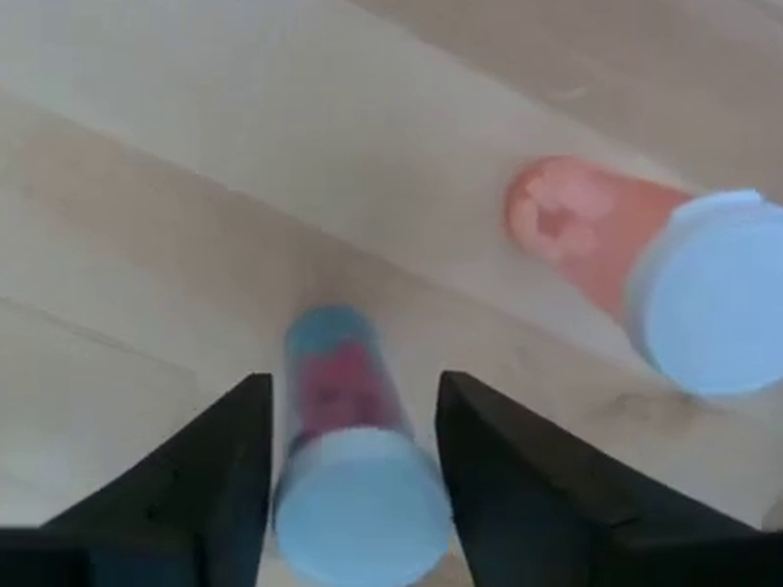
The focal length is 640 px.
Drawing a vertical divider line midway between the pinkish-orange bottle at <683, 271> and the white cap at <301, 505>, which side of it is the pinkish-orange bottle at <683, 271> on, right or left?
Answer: Right
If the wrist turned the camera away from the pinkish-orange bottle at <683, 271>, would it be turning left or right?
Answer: Left
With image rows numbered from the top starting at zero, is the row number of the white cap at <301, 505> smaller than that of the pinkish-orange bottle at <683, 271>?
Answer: No
